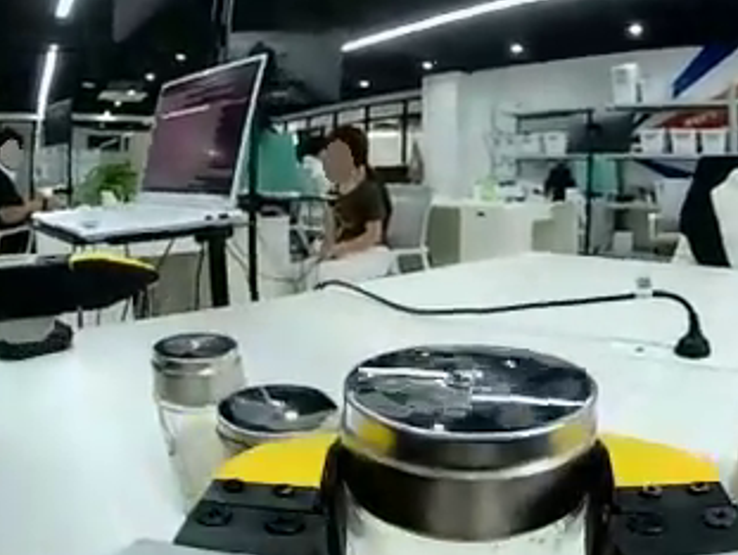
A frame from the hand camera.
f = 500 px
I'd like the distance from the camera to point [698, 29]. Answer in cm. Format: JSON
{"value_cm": 389}

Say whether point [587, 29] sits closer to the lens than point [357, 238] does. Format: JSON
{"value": false}

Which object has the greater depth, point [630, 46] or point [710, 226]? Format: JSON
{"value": "point [630, 46]"}

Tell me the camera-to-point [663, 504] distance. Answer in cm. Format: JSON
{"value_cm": 7}

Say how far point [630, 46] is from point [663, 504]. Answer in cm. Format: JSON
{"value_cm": 575}

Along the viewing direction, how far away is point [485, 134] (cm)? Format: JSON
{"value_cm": 570}

